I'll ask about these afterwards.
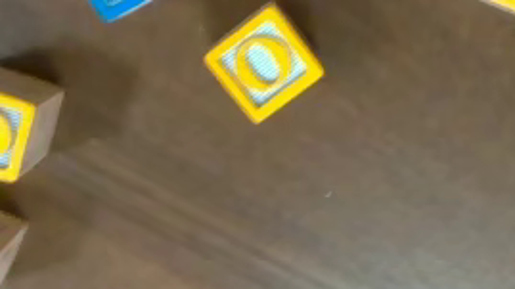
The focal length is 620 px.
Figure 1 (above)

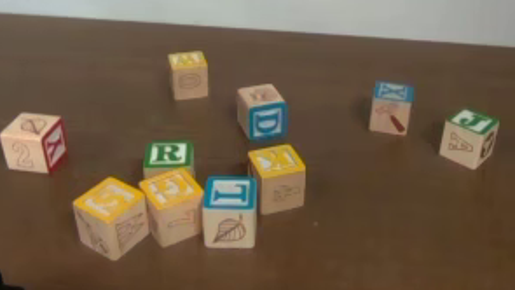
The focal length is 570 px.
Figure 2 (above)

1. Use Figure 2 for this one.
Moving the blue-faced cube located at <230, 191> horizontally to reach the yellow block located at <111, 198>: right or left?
left
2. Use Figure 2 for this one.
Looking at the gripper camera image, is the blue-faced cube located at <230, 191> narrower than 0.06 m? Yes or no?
Yes
